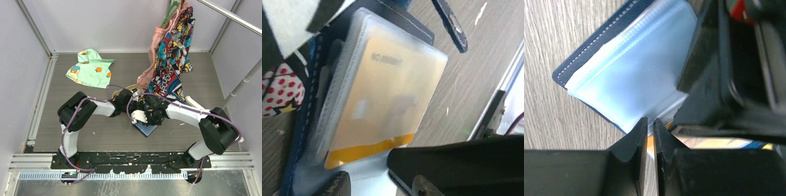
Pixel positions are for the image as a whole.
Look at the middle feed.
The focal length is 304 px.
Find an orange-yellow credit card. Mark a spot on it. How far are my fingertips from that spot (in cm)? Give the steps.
Where the fingertips would meet: at (378, 177), depth ≈ 14.9 cm
Orange-yellow credit card: at (385, 97), depth ≈ 13.9 cm
Ahead = object depth - fingertip depth = 13.9 - 14.9 = -1.0 cm
Right of the fingertips ≈ 0.3 cm
Down from the fingertips ≈ -3.8 cm
Total distance = √(ahead² + right² + down²) = √((-1.0)² + 0.3² + (-3.8)²) = 3.9 cm
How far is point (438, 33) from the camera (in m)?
0.199
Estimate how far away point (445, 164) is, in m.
0.150
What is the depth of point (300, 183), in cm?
12.3
